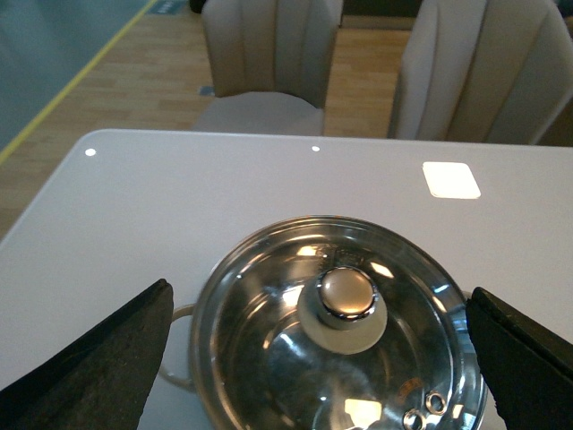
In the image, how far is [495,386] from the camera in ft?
0.287

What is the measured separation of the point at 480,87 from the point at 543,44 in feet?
0.565

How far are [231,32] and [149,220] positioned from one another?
0.988m

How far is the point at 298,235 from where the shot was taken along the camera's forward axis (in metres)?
0.369

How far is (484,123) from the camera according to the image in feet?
3.679

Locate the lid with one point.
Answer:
(269, 350)

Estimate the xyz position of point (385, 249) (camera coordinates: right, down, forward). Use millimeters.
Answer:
(103, 30, 368)

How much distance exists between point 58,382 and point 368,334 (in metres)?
0.230

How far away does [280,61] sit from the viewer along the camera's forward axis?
1.375 meters

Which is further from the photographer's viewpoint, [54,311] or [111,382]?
[54,311]

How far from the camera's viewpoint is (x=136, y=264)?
1.691 feet

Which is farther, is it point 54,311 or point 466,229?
point 466,229

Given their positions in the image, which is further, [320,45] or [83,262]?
[320,45]

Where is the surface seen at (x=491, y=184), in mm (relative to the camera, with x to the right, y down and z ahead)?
(372, -65, 639)

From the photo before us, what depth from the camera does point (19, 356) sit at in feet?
1.387

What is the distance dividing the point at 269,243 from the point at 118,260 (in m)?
0.281

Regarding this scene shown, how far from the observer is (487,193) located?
62.2 cm

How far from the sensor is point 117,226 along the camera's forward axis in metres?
0.568
